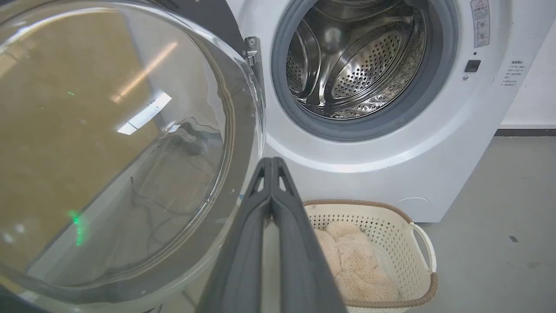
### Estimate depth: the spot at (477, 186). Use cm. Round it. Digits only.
75

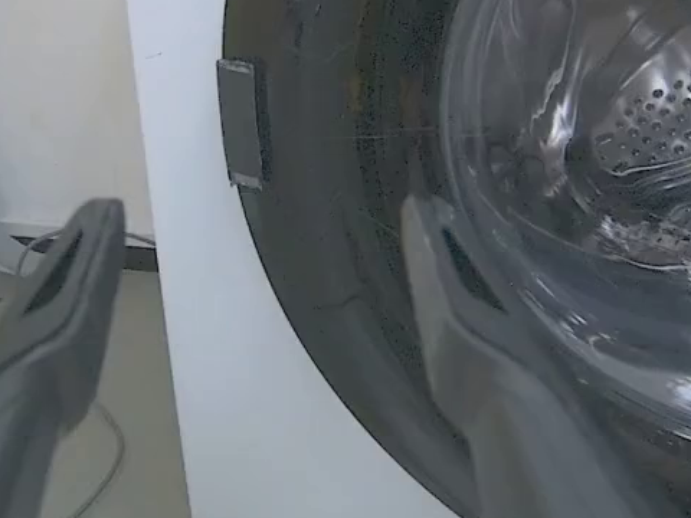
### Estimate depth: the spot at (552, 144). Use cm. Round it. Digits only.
38

